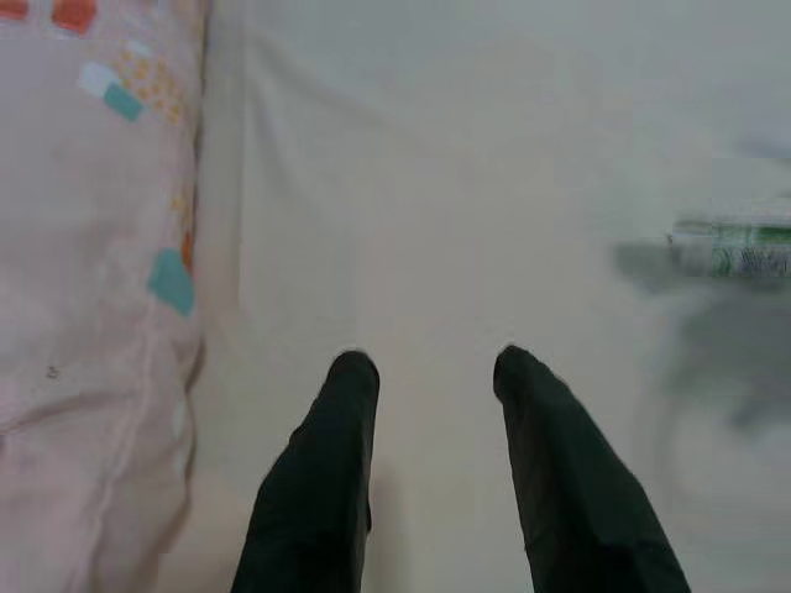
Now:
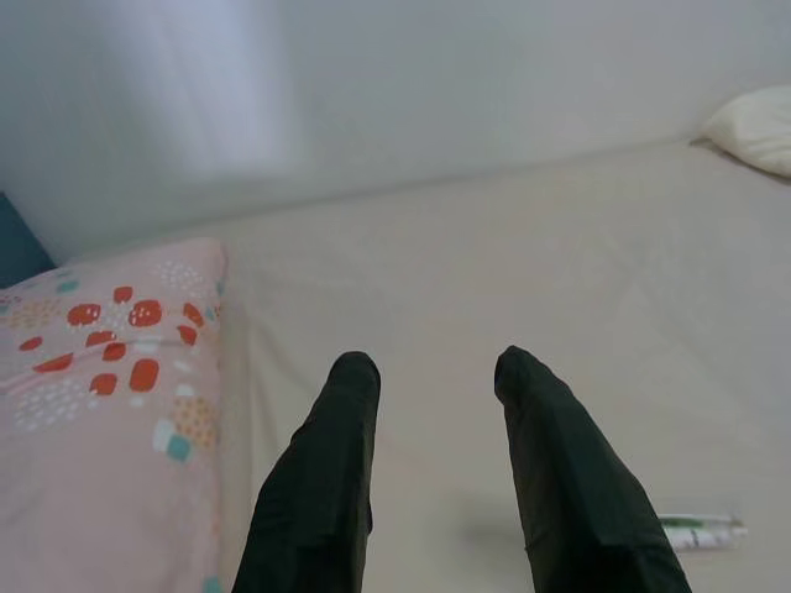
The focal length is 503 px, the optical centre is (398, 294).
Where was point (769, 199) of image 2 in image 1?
out of view
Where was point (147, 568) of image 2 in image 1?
[53, 207]
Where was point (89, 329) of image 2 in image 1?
out of view
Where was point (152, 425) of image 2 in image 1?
[82, 65]
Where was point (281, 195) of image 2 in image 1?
out of view
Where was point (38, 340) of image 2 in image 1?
out of view
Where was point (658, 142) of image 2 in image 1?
out of view
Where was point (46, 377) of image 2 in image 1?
out of view
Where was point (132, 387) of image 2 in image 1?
[55, 22]
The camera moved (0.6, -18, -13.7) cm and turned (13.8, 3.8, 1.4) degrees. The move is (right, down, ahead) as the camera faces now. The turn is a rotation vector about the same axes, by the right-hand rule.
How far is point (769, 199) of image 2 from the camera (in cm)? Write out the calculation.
In image 1: out of view, so can't triangulate
Depth: about 80.9 cm
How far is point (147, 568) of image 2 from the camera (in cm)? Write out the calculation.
In image 1: (53, 207)
Lens distortion: small
Without the rotation = (53, 207) rotated by (-13.8, -3.8, -1.4) degrees = (5, 337)
Parallax in y = 337 - 568 = -231 px
Pixels from centre = 337 - 294 = 43 px
Depth = (focal length * move down - pixels from centre * move ahead) / parallax = (503 * (-18) - 43 * (-13.7)) / (-231) = (-9054 - (-589.1)) / (-231) = -8464.9 / (-231) = 36.6 cm
